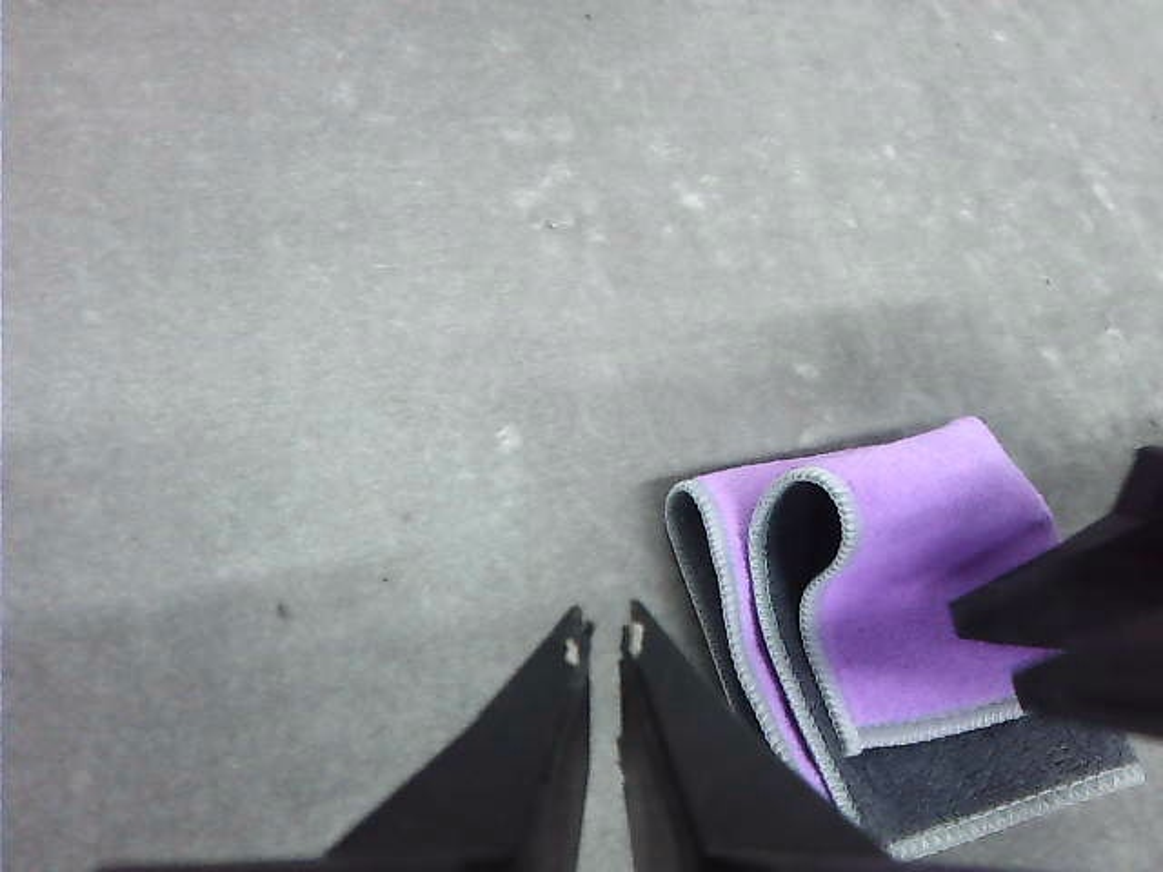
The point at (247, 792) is 0.00 metres above the tabletop.
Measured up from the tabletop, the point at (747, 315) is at 0.00 metres.
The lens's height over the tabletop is 0.24 metres.
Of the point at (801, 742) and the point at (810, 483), the point at (801, 742) is lower.
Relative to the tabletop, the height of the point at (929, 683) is 0.02 metres.
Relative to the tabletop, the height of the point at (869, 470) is 0.05 metres.
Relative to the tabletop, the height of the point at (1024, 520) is 0.04 metres.
